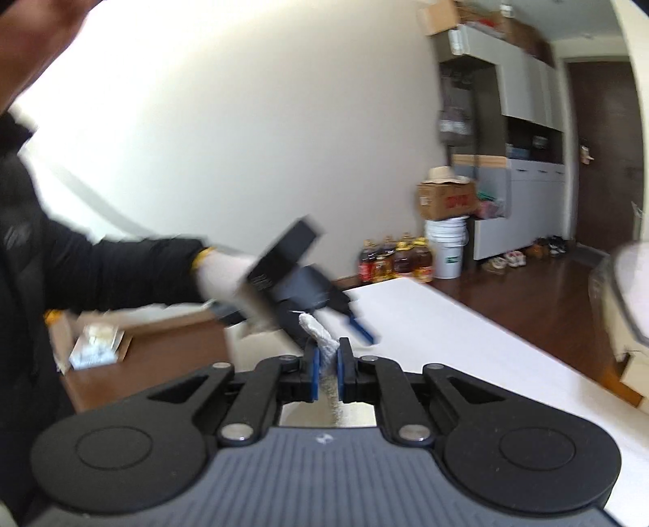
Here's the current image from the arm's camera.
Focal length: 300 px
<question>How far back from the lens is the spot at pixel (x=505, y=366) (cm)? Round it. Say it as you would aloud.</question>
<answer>thirty-two centimetres</answer>
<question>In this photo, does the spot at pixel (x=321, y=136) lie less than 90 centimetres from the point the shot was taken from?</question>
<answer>no</answer>
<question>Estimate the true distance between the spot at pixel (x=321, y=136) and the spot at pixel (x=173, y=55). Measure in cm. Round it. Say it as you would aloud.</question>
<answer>one hundred seven centimetres</answer>
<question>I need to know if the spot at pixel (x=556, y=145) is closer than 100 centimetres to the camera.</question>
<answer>no</answer>
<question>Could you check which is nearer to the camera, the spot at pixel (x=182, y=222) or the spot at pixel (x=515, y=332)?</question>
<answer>the spot at pixel (x=515, y=332)</answer>
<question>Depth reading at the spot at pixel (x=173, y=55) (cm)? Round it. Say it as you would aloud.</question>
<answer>one hundred twenty-one centimetres</answer>
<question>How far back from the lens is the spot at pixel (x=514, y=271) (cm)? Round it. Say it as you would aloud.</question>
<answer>one hundred ninety-nine centimetres</answer>
